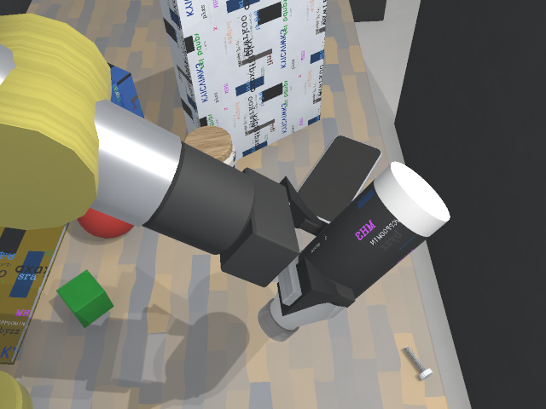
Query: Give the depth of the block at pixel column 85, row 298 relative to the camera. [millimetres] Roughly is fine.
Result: 572
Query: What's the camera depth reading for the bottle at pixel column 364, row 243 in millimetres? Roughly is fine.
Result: 310
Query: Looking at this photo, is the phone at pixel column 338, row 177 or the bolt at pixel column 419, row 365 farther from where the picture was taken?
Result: phone
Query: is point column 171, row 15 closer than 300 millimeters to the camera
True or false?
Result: false
